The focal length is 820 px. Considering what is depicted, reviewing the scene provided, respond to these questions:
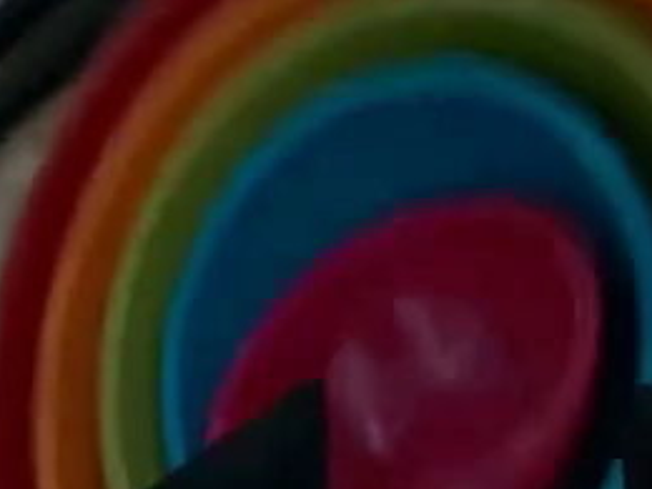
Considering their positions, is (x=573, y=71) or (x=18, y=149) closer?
(x=573, y=71)

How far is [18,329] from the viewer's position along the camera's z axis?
274 millimetres

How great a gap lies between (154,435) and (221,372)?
2.8 centimetres

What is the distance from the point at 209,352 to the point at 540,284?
4.59 inches

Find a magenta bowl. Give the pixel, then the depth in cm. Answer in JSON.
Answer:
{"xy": [432, 407], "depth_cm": 19.5}

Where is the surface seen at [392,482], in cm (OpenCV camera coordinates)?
(1.6, 5.8, 19.4)

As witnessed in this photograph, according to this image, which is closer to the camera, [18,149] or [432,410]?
[432,410]

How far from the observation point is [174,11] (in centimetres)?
25.6

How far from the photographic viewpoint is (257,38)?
0.246 m

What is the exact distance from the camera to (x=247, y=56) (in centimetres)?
25.0

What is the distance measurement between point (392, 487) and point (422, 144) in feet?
0.299

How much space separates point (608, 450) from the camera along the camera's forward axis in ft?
0.562

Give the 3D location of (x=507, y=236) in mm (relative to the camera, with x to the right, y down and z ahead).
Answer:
(44, -2, 192)

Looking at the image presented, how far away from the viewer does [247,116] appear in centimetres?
25.4

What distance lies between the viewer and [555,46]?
194 millimetres

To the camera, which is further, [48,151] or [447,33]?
[48,151]

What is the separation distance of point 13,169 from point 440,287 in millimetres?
333

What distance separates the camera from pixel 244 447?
0.083 m
